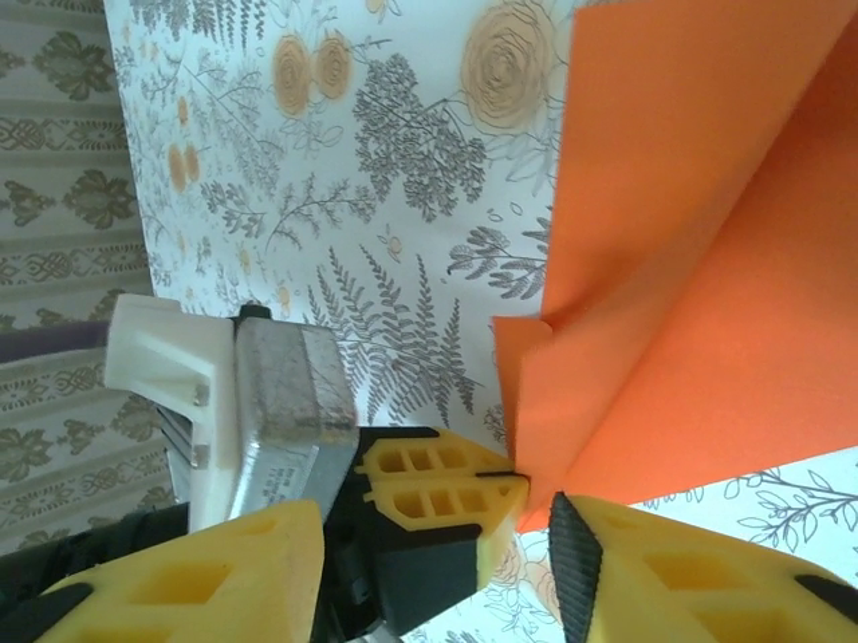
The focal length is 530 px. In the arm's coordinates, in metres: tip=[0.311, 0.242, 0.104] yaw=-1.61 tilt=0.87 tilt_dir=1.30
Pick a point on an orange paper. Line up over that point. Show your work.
Orange paper: at (687, 361)
Where the gripper would land: (675, 386)
Error right in the picture ≈ 0.003 m
Error up in the picture ≈ 0.009 m
Picture right, in the arm's axes = (cos(yaw), sin(yaw)) = (cos(-1.61), sin(-1.61)) = (-0.039, -0.999)
Picture up, in the arm's axes = (-sin(yaw), cos(yaw)) = (0.999, -0.039)
Move = error right × picture right + error up × picture up = 0.003 × (-0.039, -0.999) + 0.009 × (0.999, -0.039) = (0.009, -0.003) m
New position = tip + move = (0.311, 0.242) + (0.009, -0.003) = (0.320, 0.239) m
Length of the move = √(0.009² + (-0.003)²) = 0.009 m
Already lined up (within 0.02 m)? 0.009 < 0.02, so yes
